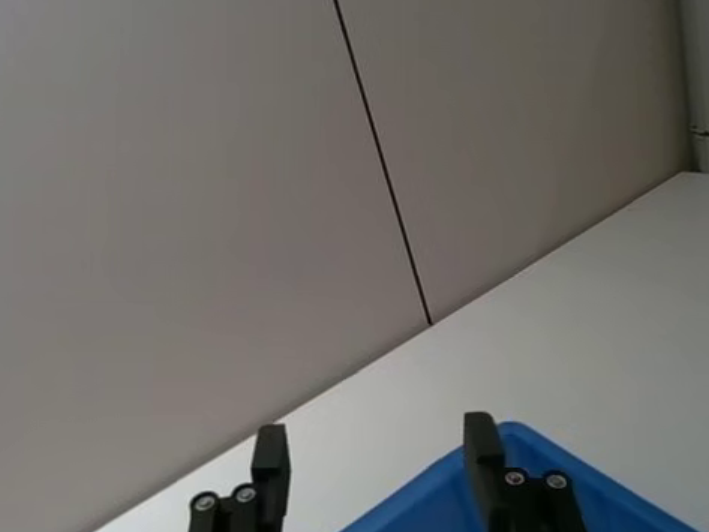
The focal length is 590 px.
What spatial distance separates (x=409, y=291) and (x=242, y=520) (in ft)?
1.452

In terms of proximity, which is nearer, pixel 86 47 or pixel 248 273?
pixel 86 47

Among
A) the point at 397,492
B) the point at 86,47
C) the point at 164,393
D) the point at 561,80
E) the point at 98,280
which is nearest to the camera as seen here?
the point at 397,492

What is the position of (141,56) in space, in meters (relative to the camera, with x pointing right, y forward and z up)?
(-0.154, 0.418, 0.152)

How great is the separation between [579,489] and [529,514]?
17.7 cm

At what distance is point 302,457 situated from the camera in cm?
47.5

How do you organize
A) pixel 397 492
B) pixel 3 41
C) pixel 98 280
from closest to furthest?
pixel 397 492 → pixel 3 41 → pixel 98 280

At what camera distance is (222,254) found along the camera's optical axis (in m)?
0.480

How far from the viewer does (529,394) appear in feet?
1.529

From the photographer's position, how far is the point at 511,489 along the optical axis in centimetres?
15.5

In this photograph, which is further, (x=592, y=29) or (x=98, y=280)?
(x=592, y=29)

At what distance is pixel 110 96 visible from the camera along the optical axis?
41.3 cm

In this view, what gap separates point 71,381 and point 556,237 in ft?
1.675

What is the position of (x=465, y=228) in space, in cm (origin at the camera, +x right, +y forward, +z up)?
(11.2, 60.0, 3.8)

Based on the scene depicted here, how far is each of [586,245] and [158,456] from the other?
48.3 cm

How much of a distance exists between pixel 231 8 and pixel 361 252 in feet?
0.770

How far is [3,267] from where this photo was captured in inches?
15.87

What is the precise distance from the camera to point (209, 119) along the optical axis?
0.451 m

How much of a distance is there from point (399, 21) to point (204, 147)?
20.8 cm

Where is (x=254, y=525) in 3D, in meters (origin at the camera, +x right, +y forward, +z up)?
(-0.025, 0.150, -0.065)

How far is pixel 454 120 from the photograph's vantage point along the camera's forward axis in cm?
56.4

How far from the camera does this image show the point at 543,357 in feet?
1.642
